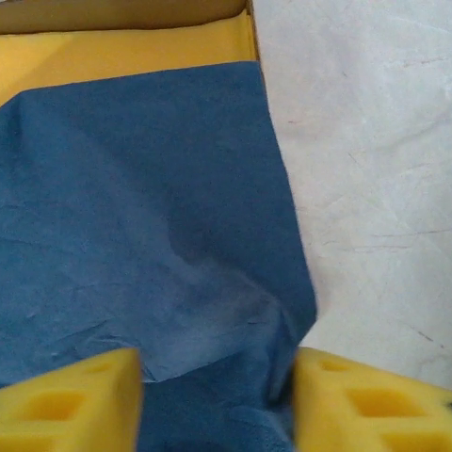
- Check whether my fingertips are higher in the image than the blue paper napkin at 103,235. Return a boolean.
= false
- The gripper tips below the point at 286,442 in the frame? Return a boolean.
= false
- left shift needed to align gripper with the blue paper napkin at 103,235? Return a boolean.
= true
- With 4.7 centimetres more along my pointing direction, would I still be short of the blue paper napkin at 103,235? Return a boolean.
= true
